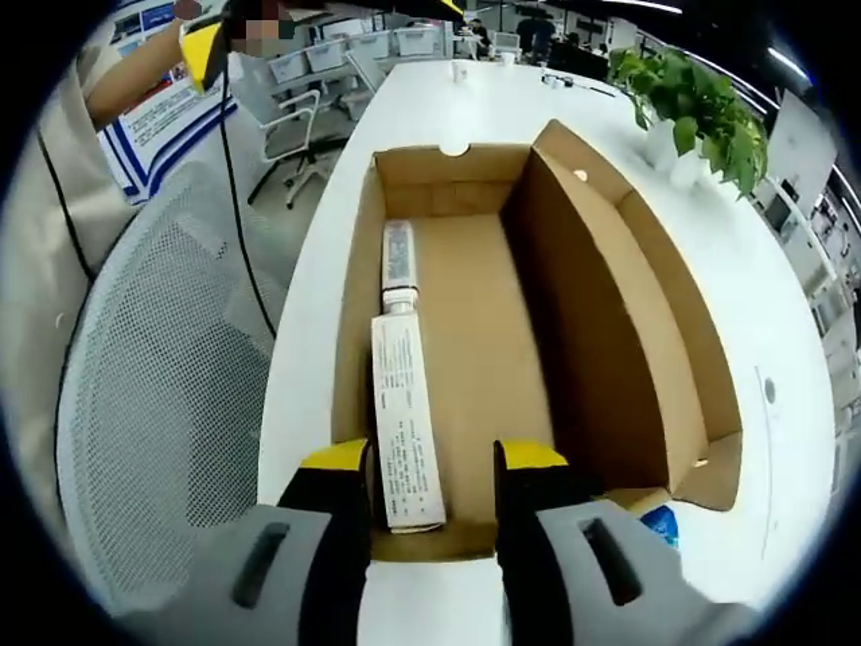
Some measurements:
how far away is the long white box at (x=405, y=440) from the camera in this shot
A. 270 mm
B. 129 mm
B.
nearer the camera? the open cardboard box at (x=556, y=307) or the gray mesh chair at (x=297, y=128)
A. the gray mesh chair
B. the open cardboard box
B.
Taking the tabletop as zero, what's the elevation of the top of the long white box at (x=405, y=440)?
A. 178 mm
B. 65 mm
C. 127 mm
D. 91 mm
B.
